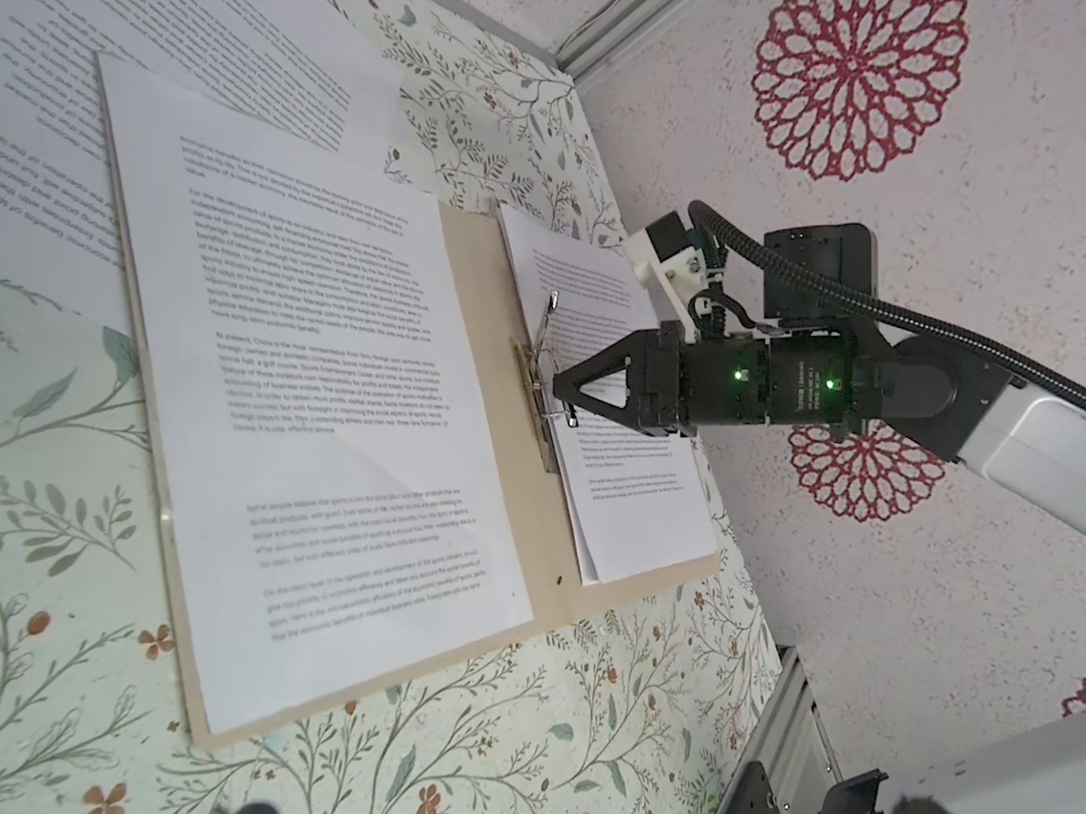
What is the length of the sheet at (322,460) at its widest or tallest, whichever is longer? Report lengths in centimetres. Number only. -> 30.0
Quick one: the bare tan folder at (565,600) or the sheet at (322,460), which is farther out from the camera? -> bare tan folder
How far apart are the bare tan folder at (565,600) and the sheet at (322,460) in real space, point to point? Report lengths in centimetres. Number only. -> 20.2
